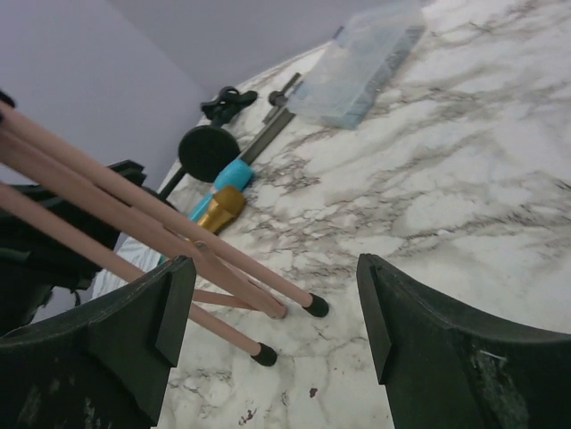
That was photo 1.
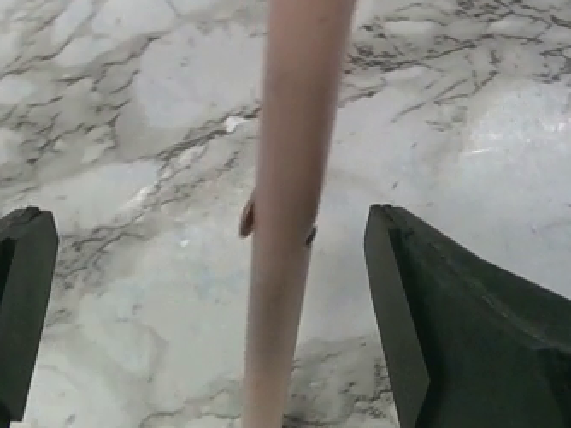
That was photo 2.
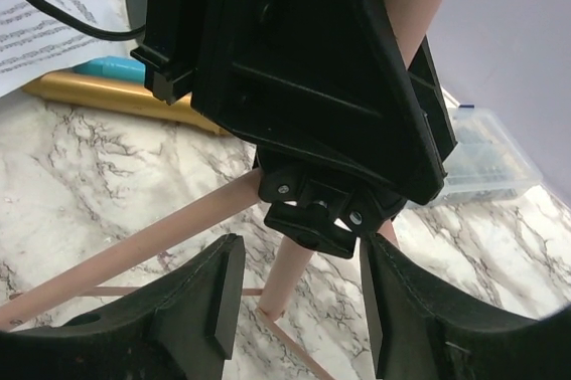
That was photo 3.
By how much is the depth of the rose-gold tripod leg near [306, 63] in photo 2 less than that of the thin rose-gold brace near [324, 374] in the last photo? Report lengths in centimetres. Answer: 21.1 centimetres
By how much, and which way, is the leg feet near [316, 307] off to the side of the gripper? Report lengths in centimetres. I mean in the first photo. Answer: Right: 3.5 centimetres
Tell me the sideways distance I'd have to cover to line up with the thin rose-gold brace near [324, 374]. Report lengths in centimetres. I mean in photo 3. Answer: Right: 1.2 centimetres
